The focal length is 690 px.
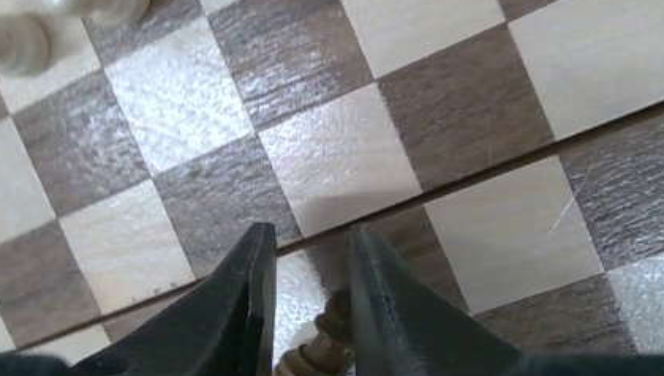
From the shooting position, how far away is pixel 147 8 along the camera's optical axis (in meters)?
0.161

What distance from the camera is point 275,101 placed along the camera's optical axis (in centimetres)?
15.8

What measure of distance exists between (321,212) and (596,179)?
0.200ft

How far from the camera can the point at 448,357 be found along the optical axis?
0.255 ft

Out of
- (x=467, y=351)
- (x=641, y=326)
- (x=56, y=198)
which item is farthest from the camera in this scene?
(x=56, y=198)

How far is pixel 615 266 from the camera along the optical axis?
149 millimetres

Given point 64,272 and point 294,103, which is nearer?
point 294,103

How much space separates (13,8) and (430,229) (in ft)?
0.383

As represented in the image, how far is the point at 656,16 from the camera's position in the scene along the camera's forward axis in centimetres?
13.7

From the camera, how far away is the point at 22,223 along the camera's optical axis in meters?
0.181

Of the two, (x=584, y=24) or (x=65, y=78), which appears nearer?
(x=584, y=24)

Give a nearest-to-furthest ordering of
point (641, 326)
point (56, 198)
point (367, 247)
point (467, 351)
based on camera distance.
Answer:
point (467, 351), point (367, 247), point (641, 326), point (56, 198)

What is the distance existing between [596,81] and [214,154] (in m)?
0.087

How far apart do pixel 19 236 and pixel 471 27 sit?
12.8 centimetres

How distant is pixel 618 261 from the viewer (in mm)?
148

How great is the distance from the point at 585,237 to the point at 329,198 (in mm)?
57

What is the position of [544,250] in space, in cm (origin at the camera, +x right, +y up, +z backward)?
(4.6, -1.4, -15.1)

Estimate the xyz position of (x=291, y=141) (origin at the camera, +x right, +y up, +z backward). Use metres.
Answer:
(-0.009, 0.011, -0.160)

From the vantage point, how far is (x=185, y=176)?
16.8 centimetres

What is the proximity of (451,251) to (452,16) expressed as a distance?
0.171 ft

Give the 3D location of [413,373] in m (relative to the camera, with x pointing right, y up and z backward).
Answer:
(0.008, -0.019, -0.070)

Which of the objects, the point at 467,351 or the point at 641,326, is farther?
the point at 641,326

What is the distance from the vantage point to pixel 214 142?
16.4 cm
